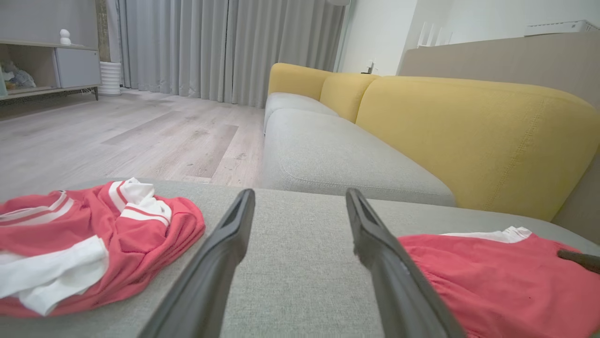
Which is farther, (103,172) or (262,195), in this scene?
(103,172)

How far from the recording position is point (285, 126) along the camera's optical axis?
1.03 meters

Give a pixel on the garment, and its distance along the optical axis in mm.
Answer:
(492,277), 238 mm

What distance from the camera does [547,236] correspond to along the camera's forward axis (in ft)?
1.39

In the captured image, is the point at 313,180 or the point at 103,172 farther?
the point at 103,172

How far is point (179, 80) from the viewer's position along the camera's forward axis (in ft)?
10.85

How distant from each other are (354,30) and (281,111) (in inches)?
82.16

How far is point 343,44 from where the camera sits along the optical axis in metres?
3.15

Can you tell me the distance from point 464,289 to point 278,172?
0.49 m

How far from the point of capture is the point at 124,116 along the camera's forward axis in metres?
1.98

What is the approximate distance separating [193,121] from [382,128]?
1.77m

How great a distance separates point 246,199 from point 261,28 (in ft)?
12.52

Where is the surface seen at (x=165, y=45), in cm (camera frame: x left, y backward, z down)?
(188.8, -310.0, -187.7)

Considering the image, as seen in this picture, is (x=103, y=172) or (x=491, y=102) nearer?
(x=491, y=102)

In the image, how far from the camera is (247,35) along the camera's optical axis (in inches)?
126.14

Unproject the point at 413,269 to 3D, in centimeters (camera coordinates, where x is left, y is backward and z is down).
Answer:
(-3.3, -6.6, 2.6)

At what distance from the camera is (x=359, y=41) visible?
260.3 centimetres

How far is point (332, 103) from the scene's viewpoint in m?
2.20
